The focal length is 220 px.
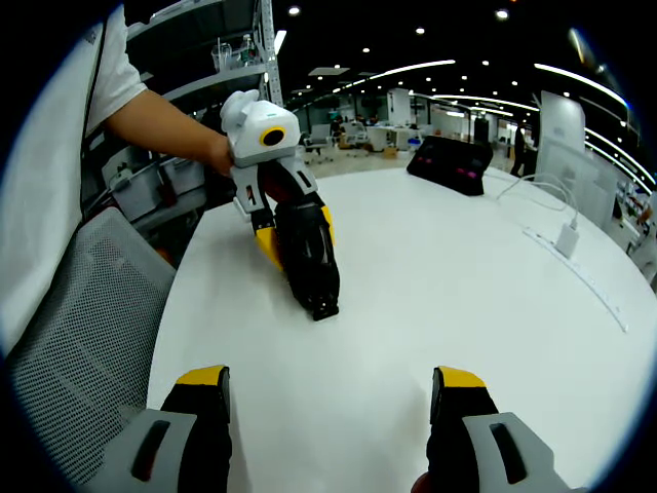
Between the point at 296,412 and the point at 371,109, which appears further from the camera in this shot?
the point at 371,109

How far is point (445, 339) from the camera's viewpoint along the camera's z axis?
158mm

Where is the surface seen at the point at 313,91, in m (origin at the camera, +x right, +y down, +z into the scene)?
(-0.433, -4.305, 4.344)

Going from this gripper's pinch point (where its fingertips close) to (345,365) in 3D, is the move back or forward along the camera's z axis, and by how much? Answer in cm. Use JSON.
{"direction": "forward", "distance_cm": 2.9}

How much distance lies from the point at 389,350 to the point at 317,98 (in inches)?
237.75

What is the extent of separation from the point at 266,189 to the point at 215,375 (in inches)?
9.77

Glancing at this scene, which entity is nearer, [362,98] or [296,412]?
[296,412]

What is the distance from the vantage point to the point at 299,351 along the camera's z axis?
16.9cm

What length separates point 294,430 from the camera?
112mm

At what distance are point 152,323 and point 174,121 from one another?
0.921ft

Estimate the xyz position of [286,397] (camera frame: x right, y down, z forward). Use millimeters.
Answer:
(-32, 102, 135)

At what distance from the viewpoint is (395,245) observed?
0.278 meters

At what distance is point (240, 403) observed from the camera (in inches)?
5.11

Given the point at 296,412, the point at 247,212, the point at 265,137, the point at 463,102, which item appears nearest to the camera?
the point at 296,412

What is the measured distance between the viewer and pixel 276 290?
234 mm

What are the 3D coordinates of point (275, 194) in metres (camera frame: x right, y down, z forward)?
(-0.075, -0.089, 0.281)

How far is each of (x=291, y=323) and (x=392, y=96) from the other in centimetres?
601.9

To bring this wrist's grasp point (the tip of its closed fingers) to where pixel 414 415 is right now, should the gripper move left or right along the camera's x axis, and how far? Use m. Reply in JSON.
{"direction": "right", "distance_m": 0.053}

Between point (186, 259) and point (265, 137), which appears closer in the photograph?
point (265, 137)

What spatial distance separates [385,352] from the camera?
0.522ft

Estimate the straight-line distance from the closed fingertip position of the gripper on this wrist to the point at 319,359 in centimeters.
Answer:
4.2

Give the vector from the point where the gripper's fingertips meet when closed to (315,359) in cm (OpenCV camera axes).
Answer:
(-1.6, 1.8, 3.5)

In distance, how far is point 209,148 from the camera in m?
0.240

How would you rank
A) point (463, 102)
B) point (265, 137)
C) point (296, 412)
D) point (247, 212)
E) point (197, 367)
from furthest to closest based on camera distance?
1. point (463, 102)
2. point (247, 212)
3. point (265, 137)
4. point (197, 367)
5. point (296, 412)

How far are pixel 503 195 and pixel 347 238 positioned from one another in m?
0.455

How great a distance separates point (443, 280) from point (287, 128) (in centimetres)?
22.9

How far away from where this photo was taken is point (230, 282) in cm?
25.2
